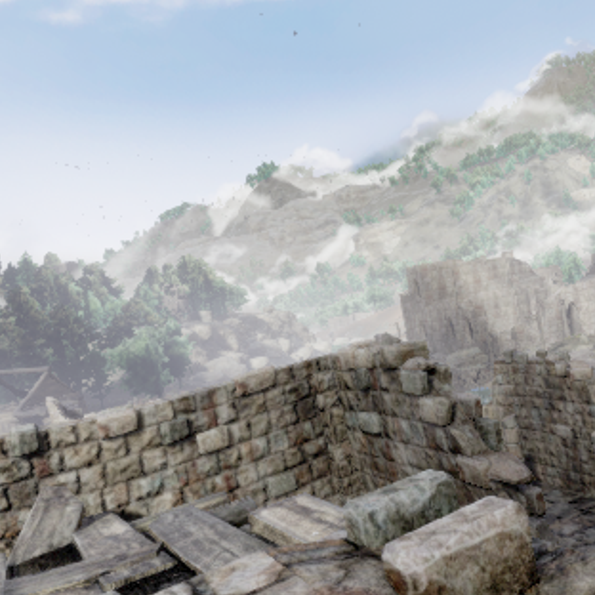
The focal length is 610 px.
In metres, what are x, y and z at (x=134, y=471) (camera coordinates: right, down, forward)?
(-2.72, 3.08, 11.31)

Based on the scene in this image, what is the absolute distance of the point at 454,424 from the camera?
9.35 meters

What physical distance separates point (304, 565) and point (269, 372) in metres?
9.84

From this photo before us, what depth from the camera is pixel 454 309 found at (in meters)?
75.8

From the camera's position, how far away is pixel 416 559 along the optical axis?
2253 millimetres

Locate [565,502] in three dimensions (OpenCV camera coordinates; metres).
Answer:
(8.94, 6.88, 18.96)

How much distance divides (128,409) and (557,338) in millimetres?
64826

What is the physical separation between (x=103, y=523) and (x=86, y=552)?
5.27 feet

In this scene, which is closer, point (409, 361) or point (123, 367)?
point (409, 361)

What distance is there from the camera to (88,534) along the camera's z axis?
843 cm

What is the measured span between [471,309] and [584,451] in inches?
2319

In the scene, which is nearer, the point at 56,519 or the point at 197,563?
the point at 197,563

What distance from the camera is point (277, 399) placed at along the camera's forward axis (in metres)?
12.5

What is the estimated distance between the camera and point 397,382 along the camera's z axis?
34.4ft

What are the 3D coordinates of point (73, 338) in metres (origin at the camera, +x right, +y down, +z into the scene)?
(-27.02, 5.37, 82.79)

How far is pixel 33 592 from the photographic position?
20.5 feet

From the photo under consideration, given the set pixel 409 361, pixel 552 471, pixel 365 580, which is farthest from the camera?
pixel 552 471

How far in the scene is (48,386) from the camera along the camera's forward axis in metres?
55.8

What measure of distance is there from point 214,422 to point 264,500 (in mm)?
1861

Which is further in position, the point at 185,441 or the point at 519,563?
the point at 185,441

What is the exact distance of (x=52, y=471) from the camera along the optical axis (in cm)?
1087

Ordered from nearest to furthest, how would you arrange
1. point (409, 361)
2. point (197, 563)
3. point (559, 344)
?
point (197, 563) < point (409, 361) < point (559, 344)

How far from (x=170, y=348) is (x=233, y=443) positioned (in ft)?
199
